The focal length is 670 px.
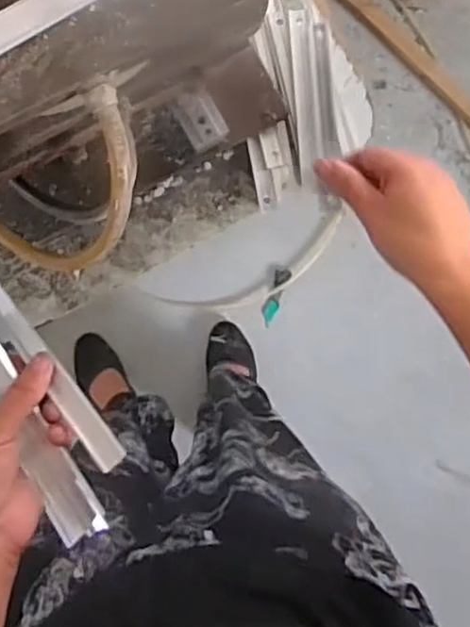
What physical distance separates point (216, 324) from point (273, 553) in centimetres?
90.7

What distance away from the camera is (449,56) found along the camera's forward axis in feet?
4.820

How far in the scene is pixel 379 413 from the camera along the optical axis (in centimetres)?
157.3

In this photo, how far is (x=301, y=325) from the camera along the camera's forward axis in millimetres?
1548

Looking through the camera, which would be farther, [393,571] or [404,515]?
[404,515]

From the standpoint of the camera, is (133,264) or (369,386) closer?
(133,264)

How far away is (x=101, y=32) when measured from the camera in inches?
11.85

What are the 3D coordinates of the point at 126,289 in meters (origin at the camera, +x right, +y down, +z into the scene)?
(-0.222, -0.050, 1.400)

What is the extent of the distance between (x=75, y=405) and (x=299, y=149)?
0.896 ft

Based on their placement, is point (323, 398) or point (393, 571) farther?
point (323, 398)

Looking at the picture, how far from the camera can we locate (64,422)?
19.56 inches

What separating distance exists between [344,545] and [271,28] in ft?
1.353

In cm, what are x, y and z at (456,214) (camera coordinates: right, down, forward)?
(14.9, -7.0, 48.3)

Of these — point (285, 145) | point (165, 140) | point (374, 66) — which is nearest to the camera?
point (165, 140)

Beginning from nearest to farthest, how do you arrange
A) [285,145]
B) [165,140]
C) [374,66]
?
[165,140] → [285,145] → [374,66]

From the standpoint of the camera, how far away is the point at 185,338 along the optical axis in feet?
4.681

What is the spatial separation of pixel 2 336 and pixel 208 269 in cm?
91.8

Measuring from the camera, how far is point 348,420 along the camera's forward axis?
158.6 cm

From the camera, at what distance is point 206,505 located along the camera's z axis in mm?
613

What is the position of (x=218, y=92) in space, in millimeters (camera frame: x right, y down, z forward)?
(-11, -175, 520)

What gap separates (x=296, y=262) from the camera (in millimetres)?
1485

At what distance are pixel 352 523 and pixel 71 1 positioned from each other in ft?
1.609

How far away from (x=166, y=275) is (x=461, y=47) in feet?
2.669
